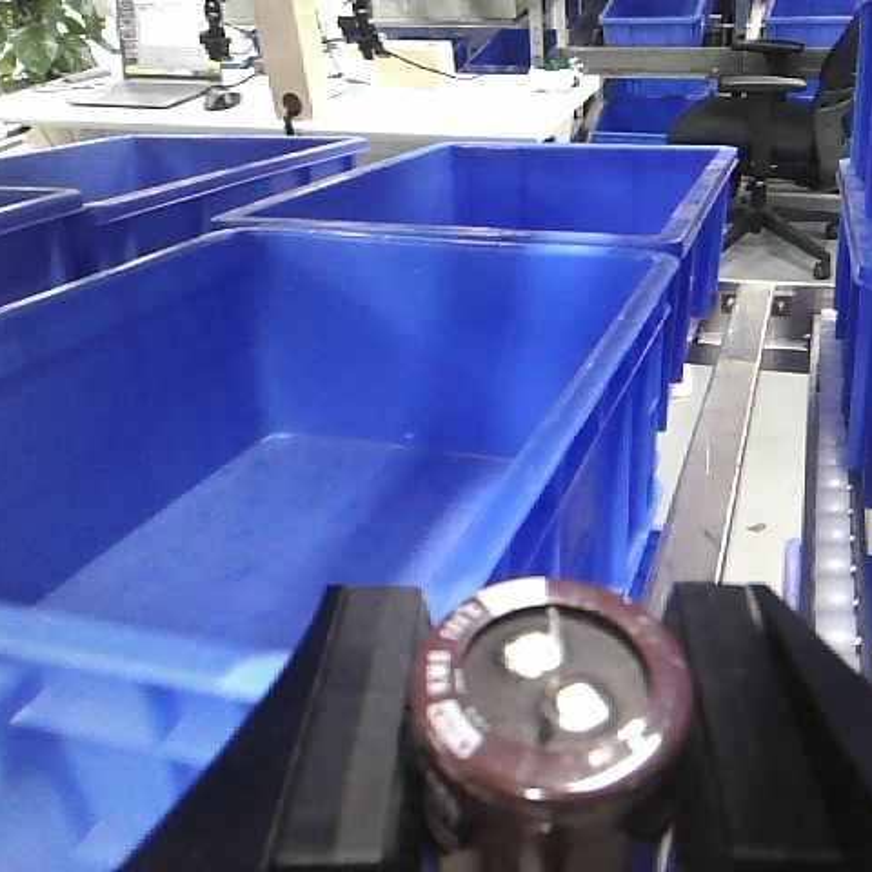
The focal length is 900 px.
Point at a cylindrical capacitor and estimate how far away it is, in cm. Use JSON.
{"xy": [551, 689], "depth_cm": 8.8}
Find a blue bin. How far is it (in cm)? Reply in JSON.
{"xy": [240, 422], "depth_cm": 63.2}
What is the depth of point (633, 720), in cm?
8.5
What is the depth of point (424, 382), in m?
0.630
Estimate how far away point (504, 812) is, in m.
0.078
